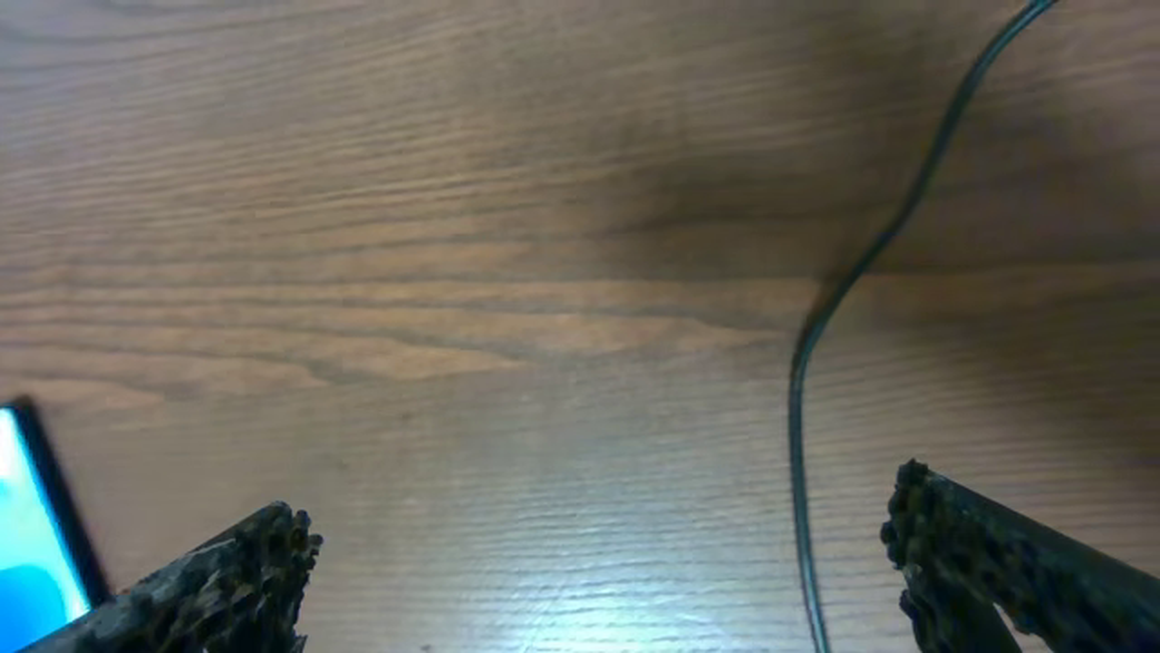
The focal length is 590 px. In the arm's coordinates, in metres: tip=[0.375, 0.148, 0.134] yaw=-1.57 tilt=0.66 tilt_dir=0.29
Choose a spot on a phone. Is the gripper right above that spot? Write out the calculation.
Phone: pixel (55, 588)
Where the gripper would land: (652, 484)
Error right in the image ≈ -0.274 m
Error up in the image ≈ -0.053 m
Image right, in the arm's axes = (cos(yaw), sin(yaw)) = (cos(-1.57), sin(-1.57)) = (0.001, -1.000)
Image up, in the arm's axes = (-sin(yaw), cos(yaw)) = (1.000, 0.001)
Move = error right × image right + error up × image up = -0.274 × (0.001, -1.000) + (-0.053) × (1.000, 0.001) = (-0.053, 0.274) m
New position = tip + move = (0.375, 0.148) + (-0.053, 0.274) = (0.322, 0.422) m
Distance to move = √((-0.053)² + 0.274²) = 0.279 m
Lined up (within 0.02 m)? 0.279 ≥ 0.02, so no
